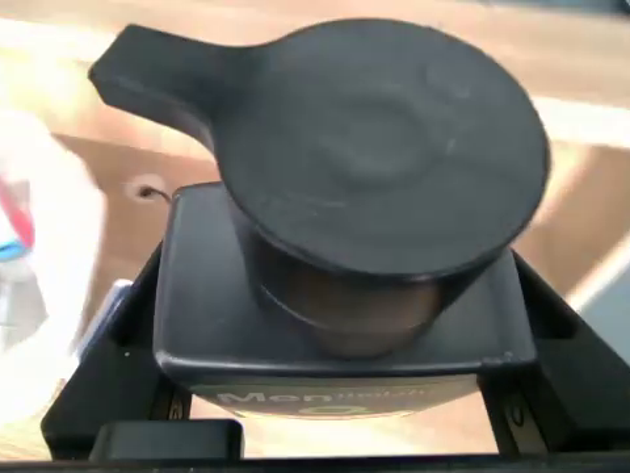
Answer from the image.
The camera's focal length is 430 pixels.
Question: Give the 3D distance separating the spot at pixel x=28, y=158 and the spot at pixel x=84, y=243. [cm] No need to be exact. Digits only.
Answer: 14

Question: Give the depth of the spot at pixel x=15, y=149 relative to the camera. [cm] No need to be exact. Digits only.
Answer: 50

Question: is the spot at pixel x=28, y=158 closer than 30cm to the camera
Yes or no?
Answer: no

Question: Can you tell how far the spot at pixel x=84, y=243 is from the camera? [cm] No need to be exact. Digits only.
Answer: 48

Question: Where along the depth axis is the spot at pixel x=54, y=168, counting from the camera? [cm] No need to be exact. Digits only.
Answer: 51

